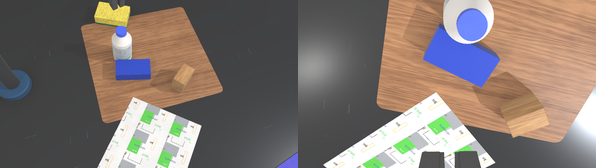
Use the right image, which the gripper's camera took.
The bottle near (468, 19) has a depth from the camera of 21.1 cm.
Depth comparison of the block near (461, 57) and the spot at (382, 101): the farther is the spot at (382, 101).
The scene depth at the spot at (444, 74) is 37.2 cm.
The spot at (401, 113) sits 40.7 cm from the camera.
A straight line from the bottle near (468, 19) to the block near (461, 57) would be 11.6 cm long.
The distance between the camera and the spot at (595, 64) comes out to 36.7 cm.
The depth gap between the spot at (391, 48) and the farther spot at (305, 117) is 5.7 cm.
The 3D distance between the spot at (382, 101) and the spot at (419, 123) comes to 8.0 cm.
